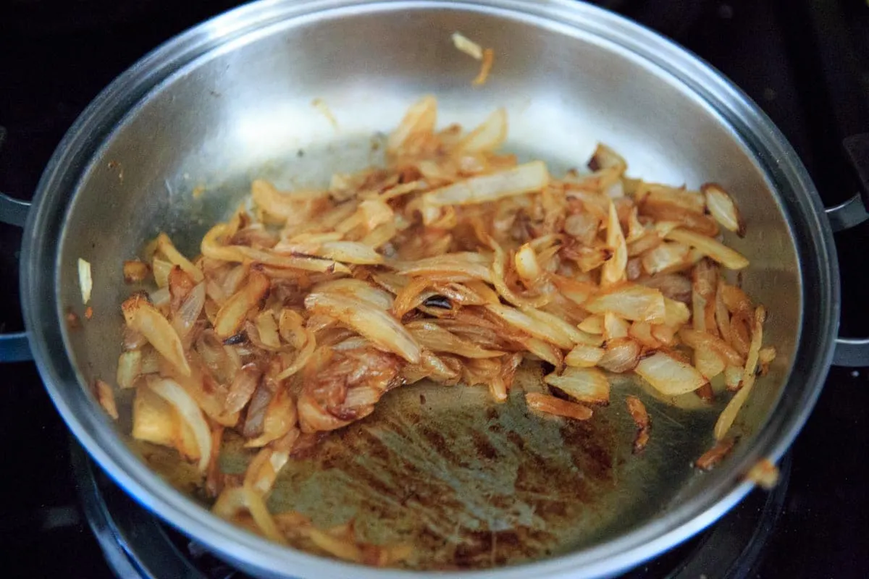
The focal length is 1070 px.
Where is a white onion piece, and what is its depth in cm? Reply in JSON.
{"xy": [186, 415], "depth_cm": 31.9}
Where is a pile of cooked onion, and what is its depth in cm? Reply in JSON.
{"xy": [431, 305], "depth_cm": 35.8}
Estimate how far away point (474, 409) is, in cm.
34.6
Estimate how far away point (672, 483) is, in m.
0.330
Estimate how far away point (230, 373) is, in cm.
34.1
